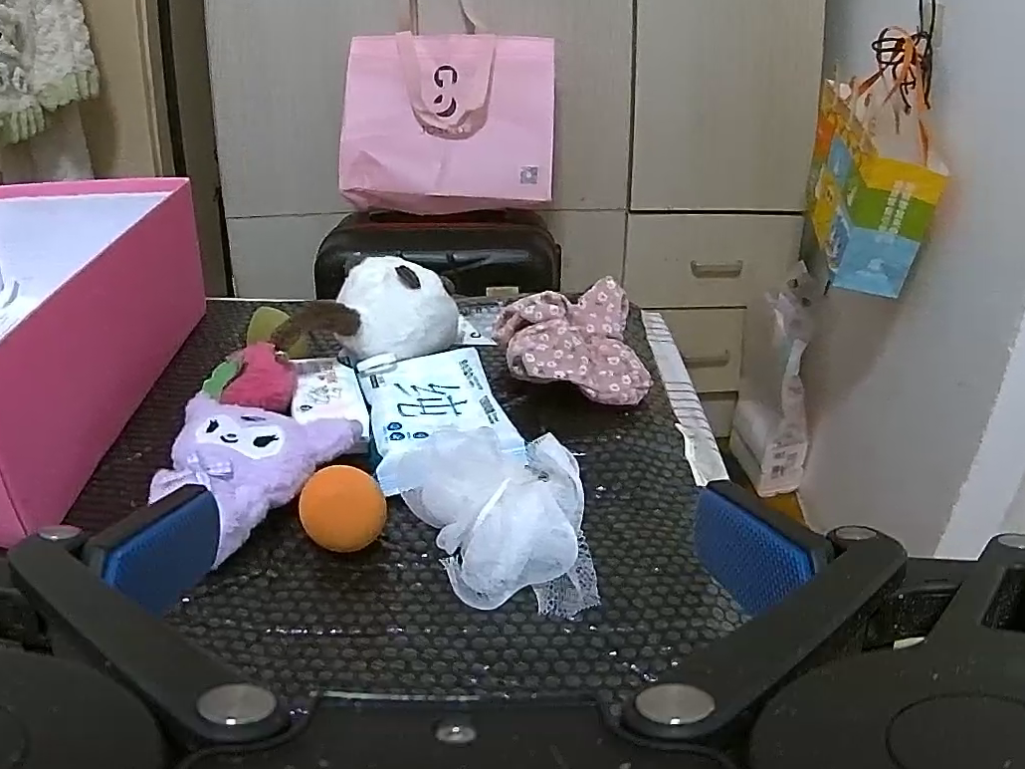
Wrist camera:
> To swap the wipes pack and the purple plush at column 257, row 450, which way should someone at the camera slide the wipes pack, left or right?
left
> If a cover slid in from the right edge of the image, would the red strawberry plush at column 257, row 376 be hidden after or before the wipes pack?
after
> If the photo is revealed on screen with a downward wipe, which of the pink floral scrunchie or the orange ball shows up first?
the pink floral scrunchie
